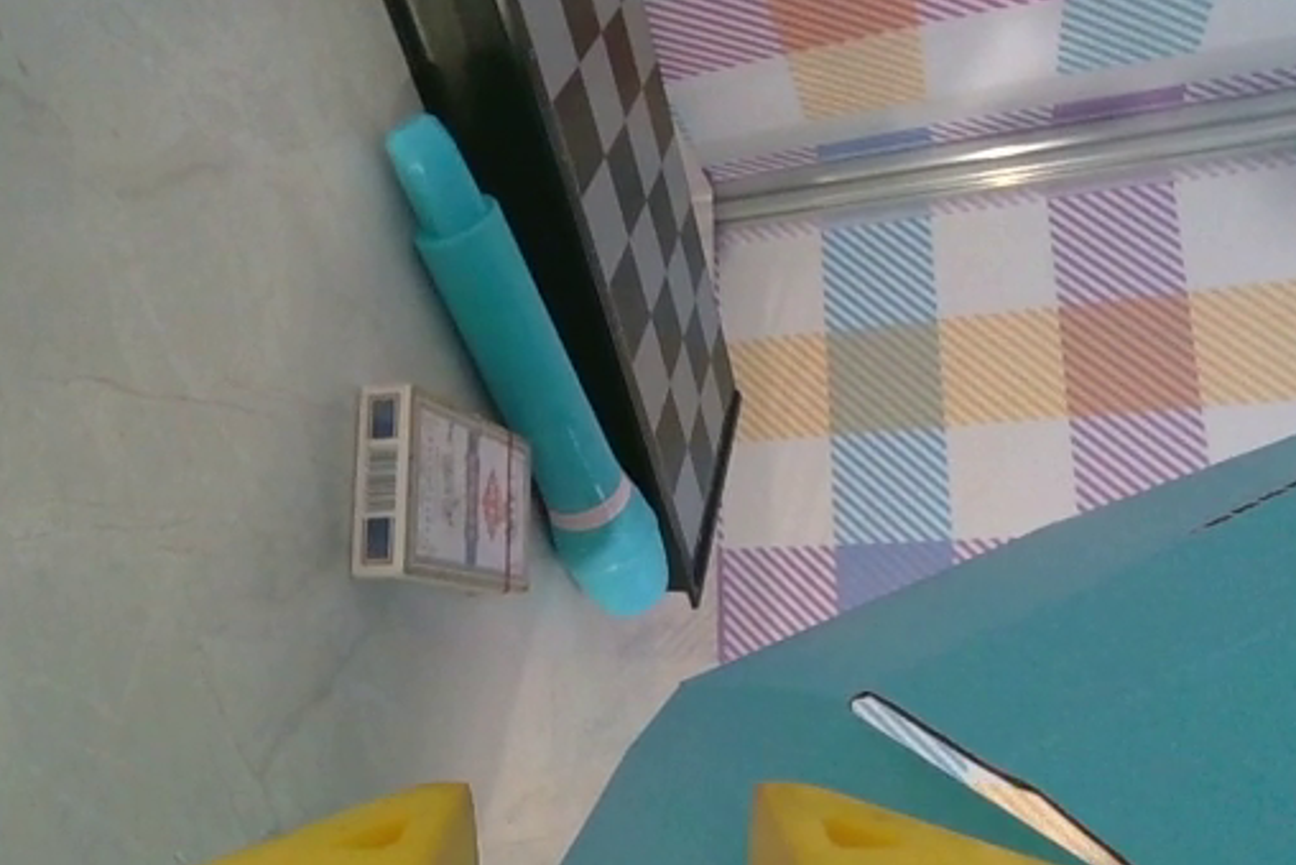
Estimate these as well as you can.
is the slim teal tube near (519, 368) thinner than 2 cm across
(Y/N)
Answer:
N
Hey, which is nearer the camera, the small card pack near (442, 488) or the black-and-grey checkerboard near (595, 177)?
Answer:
The small card pack
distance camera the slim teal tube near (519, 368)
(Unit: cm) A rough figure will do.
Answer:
37 cm
